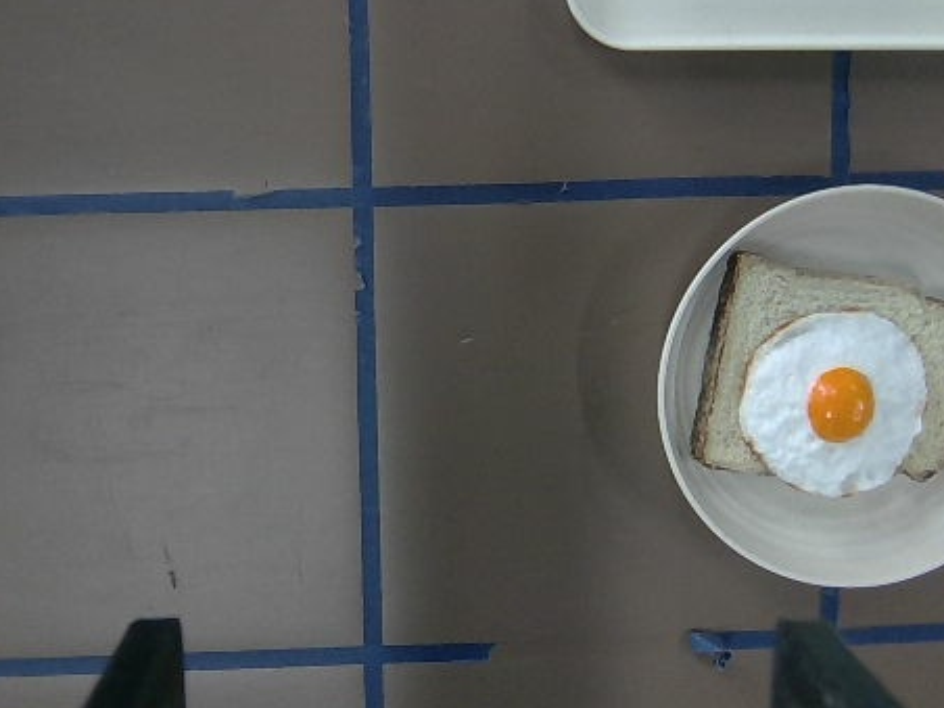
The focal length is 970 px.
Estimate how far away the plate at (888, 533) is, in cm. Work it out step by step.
Real size ~ 19.9 cm
Edges: (858, 186), (858, 585)
Size in pixels = 585 - 186 = 399 px
Depth = focal length * real size / size in pixels = 970 * 19.9 / 399 = 48.4 cm
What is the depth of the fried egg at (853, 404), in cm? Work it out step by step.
Real size ~ 9.3 cm
Edges: (740, 404), (924, 404)
Size in pixels = 924 - 740 = 184 px
Depth = focal length * real size / size in pixels = 970 * 9.3 / 184 = 49.0 cm
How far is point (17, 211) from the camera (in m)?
0.480
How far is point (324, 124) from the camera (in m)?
0.479
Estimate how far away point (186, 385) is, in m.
0.490
